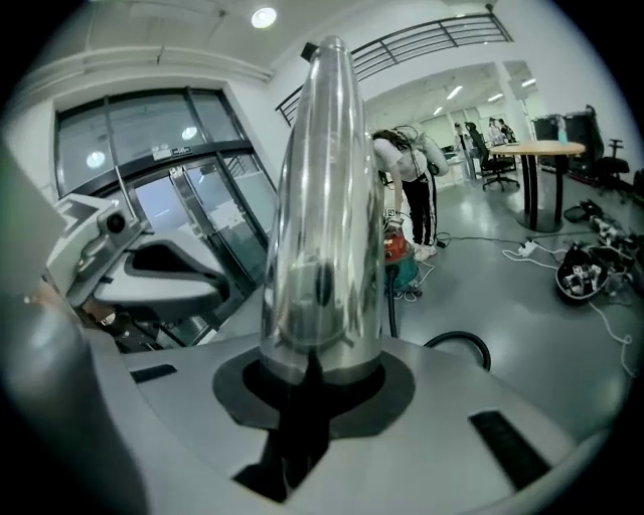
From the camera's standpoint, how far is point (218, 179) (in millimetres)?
2271

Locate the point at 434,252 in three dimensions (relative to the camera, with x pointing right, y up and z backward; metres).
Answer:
(1.133, -0.012, -1.261)

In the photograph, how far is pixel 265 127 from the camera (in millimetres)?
2870

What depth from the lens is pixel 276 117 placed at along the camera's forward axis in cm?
319.5

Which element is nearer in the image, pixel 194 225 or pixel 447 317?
pixel 447 317

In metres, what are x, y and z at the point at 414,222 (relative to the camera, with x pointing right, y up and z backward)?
(0.943, 0.282, -1.321)

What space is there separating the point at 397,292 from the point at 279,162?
343.2cm

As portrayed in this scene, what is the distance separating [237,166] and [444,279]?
369.6 cm

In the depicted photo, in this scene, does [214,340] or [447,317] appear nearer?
[447,317]

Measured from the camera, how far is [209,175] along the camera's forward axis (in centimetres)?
213.1

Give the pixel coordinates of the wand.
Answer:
(323, 200)

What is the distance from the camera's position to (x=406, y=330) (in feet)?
2.747

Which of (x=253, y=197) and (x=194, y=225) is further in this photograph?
(x=253, y=197)

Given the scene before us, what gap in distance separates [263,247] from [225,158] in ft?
6.423

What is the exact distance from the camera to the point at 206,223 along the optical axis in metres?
2.040

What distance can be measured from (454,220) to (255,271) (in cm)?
314.7

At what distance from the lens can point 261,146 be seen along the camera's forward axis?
109.94 inches

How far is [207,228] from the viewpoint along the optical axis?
2.045 m
